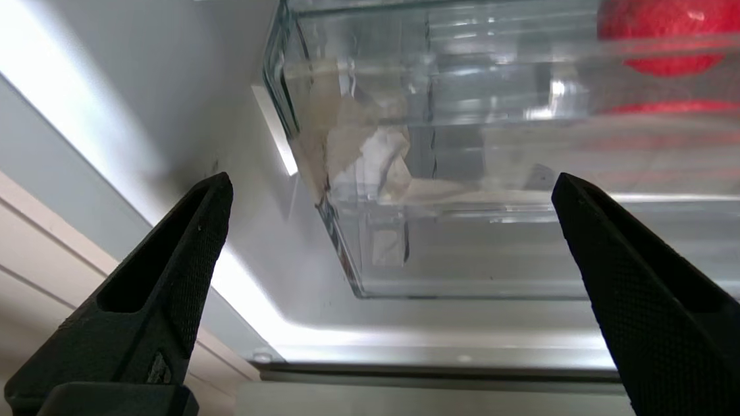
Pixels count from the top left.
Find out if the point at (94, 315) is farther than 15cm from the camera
no

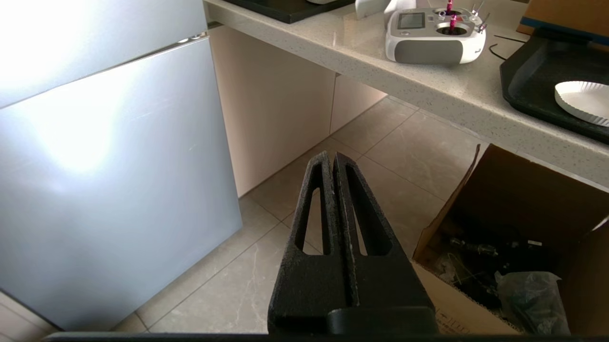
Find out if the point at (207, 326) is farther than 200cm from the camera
no

